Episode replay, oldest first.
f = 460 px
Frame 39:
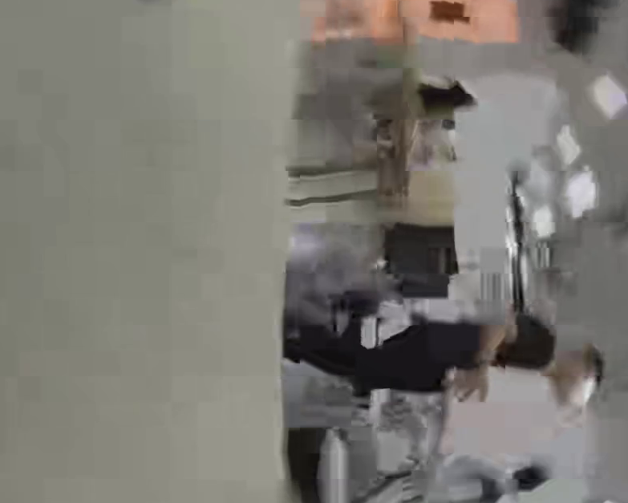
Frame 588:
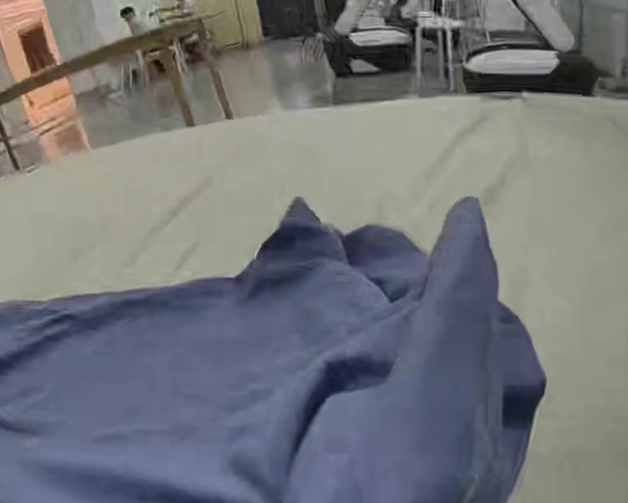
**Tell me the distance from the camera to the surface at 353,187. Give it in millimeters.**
Roughly 593 mm

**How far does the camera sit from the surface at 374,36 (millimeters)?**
Roughly 3410 mm

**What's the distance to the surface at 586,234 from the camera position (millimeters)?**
Roughly 418 mm

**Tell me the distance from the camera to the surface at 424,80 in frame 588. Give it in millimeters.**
Roughly 3224 mm

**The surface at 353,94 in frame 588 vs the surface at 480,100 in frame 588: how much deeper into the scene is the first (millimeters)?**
Roughly 2295 mm

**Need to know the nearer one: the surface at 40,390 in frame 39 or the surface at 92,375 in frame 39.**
The surface at 40,390 in frame 39

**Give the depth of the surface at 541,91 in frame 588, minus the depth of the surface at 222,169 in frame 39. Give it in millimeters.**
1302 mm

